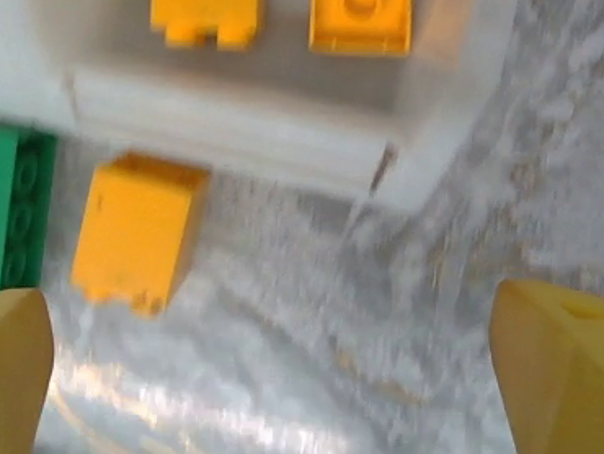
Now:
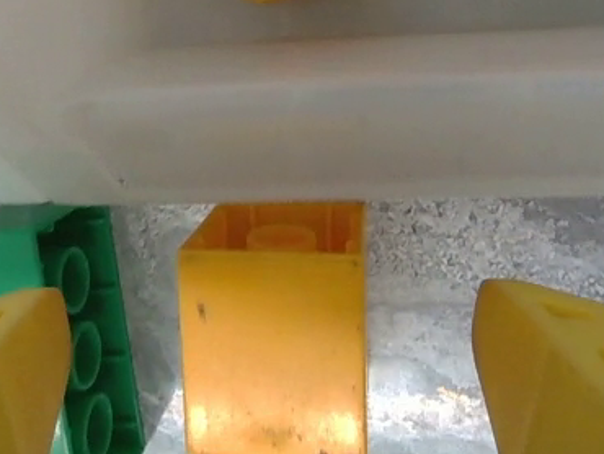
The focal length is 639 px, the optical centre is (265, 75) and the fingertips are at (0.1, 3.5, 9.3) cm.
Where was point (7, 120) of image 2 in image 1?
[33, 73]
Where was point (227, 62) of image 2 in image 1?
[149, 73]
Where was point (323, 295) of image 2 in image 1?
[167, 208]
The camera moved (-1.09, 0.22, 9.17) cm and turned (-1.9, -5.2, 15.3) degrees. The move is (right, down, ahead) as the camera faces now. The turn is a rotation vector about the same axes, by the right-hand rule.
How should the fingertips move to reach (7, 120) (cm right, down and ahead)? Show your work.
Same point in image 1: (33, 73)
Lens distortion: small
Without the rotation = (33, 73) rotated by (1.9, 5.2, -15.3) degrees = (101, 104)
Parallax in x = 101 - 7 = 94 px
Pixels from centre = 101 - 265 = -164 px
Depth = (focal length · move right - pixels from centre · move ahead) / parallax = (639 · (-1.09) - (-164) · 9.17) / 94 = (-696.51 - (-1503.88)) / 94 = 807.37 / 94 = 8.6 cm
Right of the camera = (x - centre x) · depth / focal length = (7 - 265) · 8.6 / 639 = -3.5 cm
Down from the camera = (y - centre y) · depth / focal length = (120 - 75) · 8.6 / 639 = 0.6 cm
Offset = (right, down, depth) - fingertips = (-3.5, 0.6, 8.6) - (0.1, 3.5, 9.3) = (-3.6, -2.9, -0.7) cm
Would the fingertips close on that exact spot? no
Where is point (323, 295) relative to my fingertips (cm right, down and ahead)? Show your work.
Same point in image 1: (167, 208)
Lens distortion: small
Without the rotation = (167, 208) rotated by (1.9, 5.2, -15.3) degrees = (261, 199)
Parallax in y = 199 - 295 = -96 px
Pixels from centre = 199 - 75 = 124 px
Depth = (focal length · move down - pixels from centre · move ahead) / parallax = (639 · 0.22 - 124 · 9.17) / (-96) = (140.58 - 1137.08) / (-96) = -996.5 / (-96) = 10.4 cm
Right of the camera = (x - centre x) · depth / focal length = (323 - 265) · 10.4 / 639 = 0.9 cm
Down from the camera = (y - centre y) · depth / focal length = (295 - 75) · 10.4 / 639 = 3.6 cm
Offset = (right, down, depth) - fingertips = (0.9, 3.6, 10.4) - (0.1, 3.5, 9.3) = (0.8, 0.1, 1.1) cm
Would the fingertips close on that exact spot? maybe
